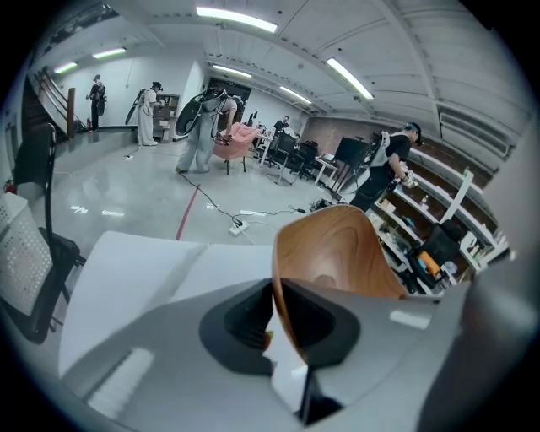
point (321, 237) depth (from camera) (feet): 0.5
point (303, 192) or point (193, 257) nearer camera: point (193, 257)
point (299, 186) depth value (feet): 9.3
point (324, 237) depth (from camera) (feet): 0.5
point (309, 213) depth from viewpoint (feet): 6.3
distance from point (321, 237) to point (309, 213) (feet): 5.9
